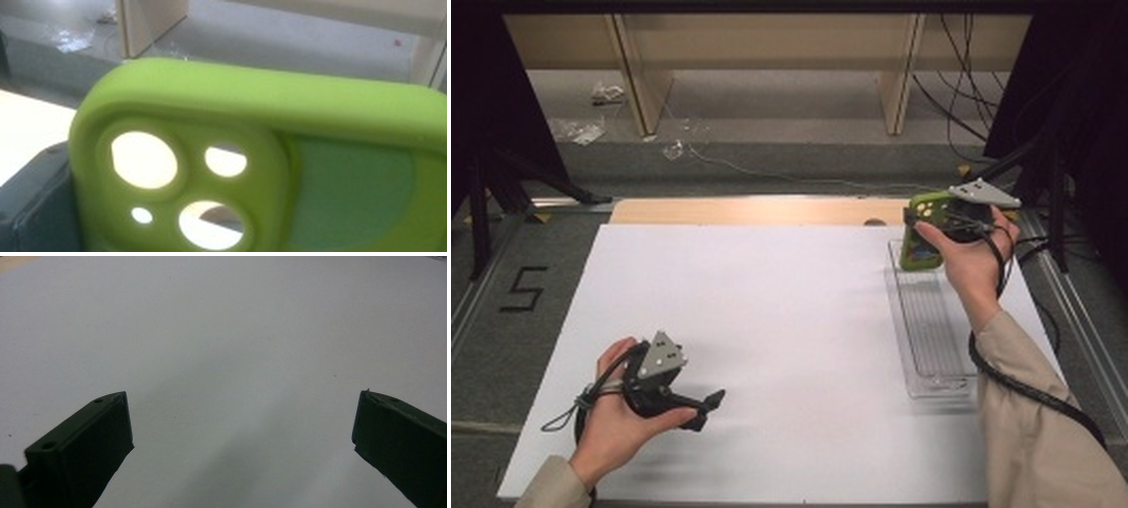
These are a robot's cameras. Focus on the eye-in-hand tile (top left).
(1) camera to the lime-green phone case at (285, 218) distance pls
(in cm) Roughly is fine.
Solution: About 8 centimeters
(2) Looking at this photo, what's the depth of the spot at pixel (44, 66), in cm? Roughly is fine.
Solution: About 174 centimeters
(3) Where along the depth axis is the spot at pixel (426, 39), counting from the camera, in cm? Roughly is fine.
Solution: About 148 centimeters
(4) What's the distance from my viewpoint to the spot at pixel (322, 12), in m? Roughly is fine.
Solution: About 1.48 meters
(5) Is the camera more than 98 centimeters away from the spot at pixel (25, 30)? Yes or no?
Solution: Yes
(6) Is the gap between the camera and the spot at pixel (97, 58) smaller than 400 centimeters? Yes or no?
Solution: Yes
